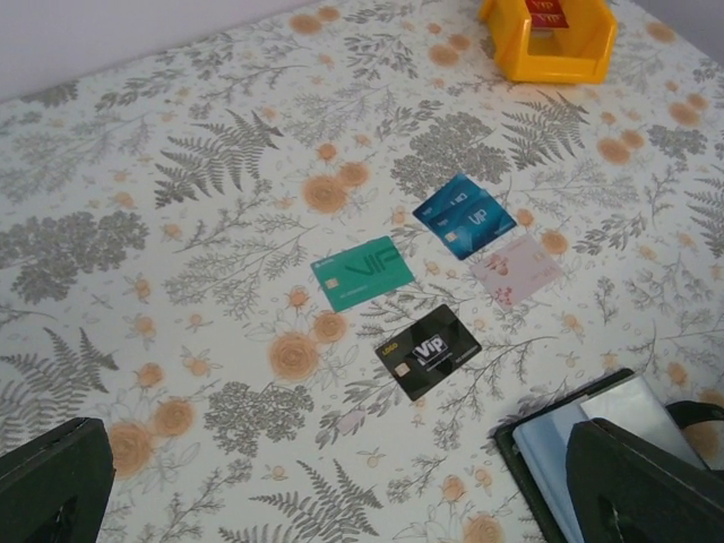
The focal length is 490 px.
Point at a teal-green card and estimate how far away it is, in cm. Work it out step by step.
Pixel: (363, 272)
Edges: (322, 288), (401, 256)
Apparent size = sqrt((401 - 322)**2 + (288 - 256)**2) = 85 px
Real size ~ 8.4 cm
Distance = focal length * real size / apparent size = 490 * 8.4 / 85 = 48.4 cm
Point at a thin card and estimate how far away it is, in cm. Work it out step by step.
Pixel: (517, 270)
Edges: (502, 249), (531, 294)
Apparent size = sqrt((531 - 502)**2 + (294 - 249)**2) = 54 px
Real size ~ 5.2 cm
Distance = focal length * real size / apparent size = 490 * 5.2 / 54 = 47.2 cm
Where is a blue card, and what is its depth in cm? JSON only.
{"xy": [460, 191], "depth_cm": 52.1}
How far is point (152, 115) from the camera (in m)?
0.51
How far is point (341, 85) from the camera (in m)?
0.57
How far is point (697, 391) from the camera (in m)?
0.45
